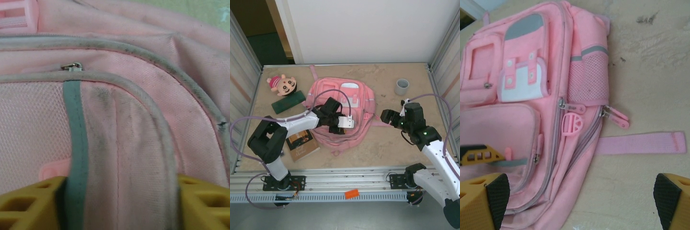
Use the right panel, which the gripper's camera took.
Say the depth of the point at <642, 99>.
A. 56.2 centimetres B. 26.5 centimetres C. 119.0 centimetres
B. 26.5 centimetres
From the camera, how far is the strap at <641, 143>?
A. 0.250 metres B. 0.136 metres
A. 0.250 metres
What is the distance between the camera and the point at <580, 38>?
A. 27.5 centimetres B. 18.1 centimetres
A. 27.5 centimetres
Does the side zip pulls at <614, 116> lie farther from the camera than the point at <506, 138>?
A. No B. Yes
A. No
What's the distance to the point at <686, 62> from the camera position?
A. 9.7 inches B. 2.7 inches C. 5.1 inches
A. 9.7 inches
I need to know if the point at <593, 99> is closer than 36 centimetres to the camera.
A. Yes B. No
A. Yes
